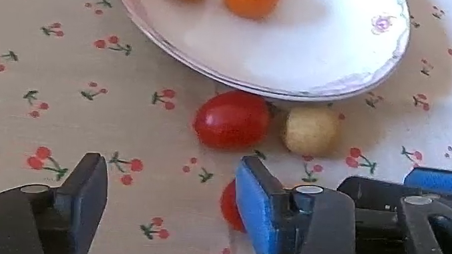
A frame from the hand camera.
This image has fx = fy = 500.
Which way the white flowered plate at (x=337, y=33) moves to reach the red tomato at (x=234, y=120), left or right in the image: left.
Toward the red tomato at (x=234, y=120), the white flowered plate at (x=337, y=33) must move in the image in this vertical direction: down.
